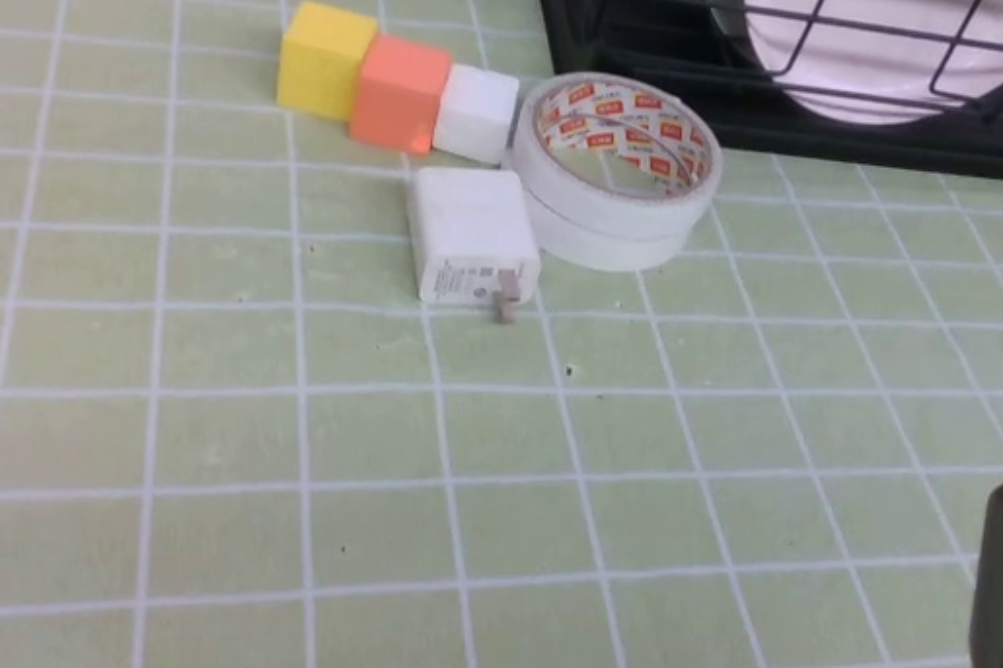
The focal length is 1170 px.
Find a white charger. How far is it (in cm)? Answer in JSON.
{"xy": [478, 258], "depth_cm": 45.2}
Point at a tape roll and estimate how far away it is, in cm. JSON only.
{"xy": [604, 228], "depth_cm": 49.0}
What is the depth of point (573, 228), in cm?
49.2
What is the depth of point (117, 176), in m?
0.467
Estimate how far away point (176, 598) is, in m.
0.350
